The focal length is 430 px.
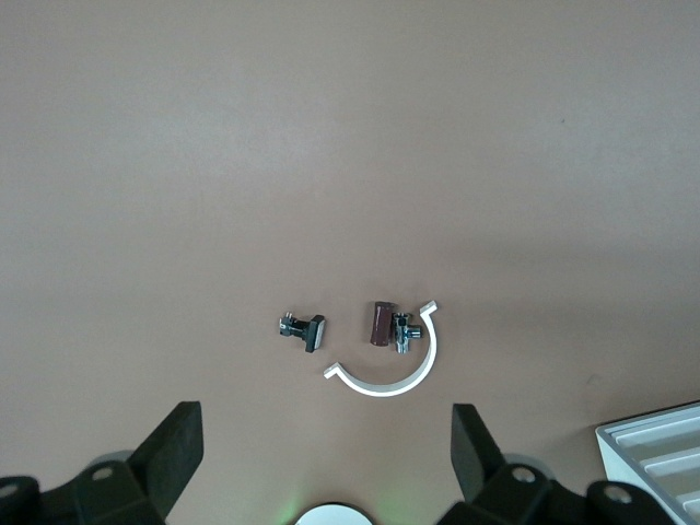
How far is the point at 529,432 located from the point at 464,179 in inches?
16.08

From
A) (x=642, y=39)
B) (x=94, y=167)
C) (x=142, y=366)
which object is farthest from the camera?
(x=142, y=366)

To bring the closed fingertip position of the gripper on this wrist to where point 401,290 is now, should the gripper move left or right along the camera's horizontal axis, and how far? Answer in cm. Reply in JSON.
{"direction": "right", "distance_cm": 8.2}

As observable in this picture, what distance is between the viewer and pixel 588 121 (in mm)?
571

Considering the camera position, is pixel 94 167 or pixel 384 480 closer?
pixel 94 167

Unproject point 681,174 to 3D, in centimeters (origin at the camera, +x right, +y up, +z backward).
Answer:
(45.2, 12.8, -57.8)

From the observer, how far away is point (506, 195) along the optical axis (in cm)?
59.6

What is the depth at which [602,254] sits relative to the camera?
605 millimetres

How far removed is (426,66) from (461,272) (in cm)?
29.1

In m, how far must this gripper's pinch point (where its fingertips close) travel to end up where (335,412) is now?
0.538

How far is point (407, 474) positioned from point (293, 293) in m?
0.351

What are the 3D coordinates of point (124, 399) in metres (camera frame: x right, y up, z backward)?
(-0.376, -0.218, -0.690)

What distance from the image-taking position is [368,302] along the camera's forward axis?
0.637m

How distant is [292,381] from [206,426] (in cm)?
16.8

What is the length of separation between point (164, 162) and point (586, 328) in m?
0.668

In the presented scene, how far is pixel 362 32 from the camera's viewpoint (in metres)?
0.565

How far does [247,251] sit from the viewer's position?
2.073 feet

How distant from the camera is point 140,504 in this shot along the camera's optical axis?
0.287ft

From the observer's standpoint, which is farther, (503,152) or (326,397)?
(326,397)

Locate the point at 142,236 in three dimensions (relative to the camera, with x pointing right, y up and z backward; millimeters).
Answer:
(-317, 46, -635)

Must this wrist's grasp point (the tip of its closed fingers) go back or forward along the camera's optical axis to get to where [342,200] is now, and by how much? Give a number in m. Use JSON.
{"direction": "forward", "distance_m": 0.446}

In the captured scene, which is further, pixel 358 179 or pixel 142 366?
pixel 142 366

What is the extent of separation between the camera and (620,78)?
1.833ft

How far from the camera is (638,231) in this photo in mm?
596

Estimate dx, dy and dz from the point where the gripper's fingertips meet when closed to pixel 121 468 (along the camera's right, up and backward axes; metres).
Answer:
(-0.049, 0.011, 0.057)

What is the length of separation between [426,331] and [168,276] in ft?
1.313

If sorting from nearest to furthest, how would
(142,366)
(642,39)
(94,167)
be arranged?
(642,39)
(94,167)
(142,366)
